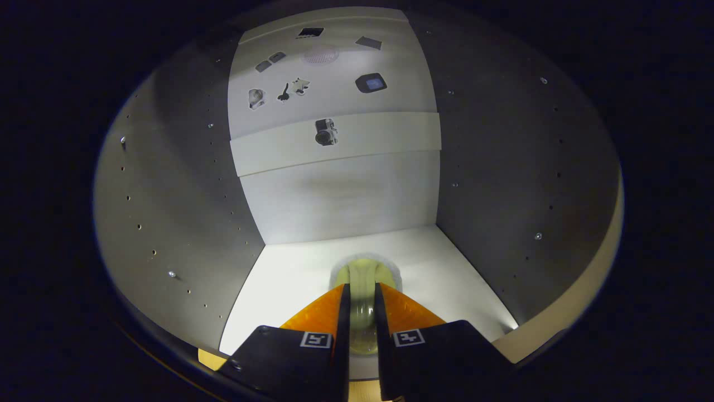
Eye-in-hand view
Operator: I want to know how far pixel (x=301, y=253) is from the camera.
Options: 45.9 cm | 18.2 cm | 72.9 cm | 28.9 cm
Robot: 28.9 cm
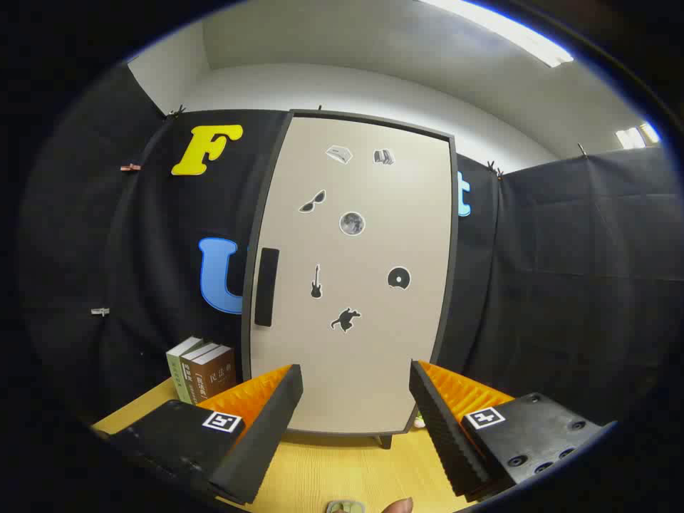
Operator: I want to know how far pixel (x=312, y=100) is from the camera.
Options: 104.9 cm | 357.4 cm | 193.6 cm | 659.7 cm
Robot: 104.9 cm
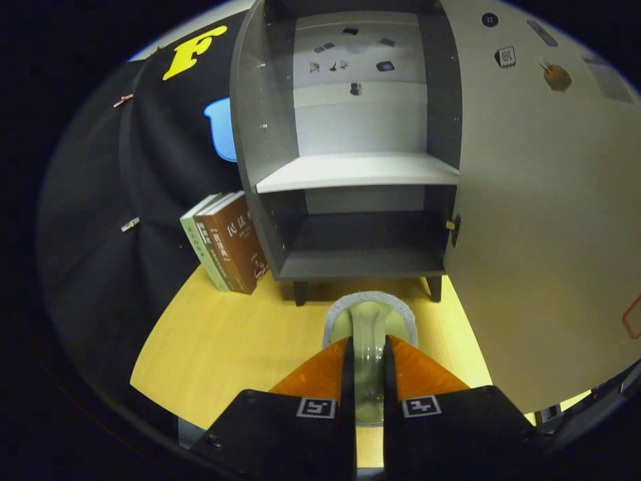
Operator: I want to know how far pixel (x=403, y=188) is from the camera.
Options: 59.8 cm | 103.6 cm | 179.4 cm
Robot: 59.8 cm
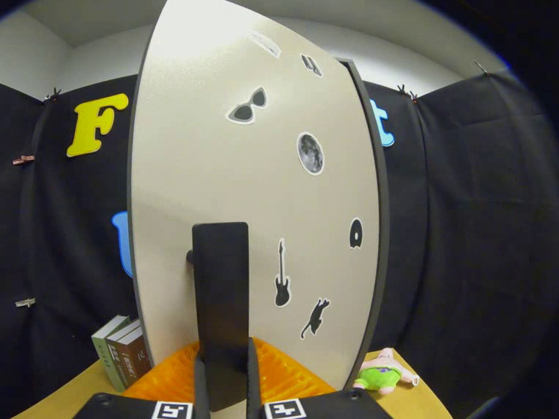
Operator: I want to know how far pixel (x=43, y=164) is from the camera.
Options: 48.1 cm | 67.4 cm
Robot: 67.4 cm
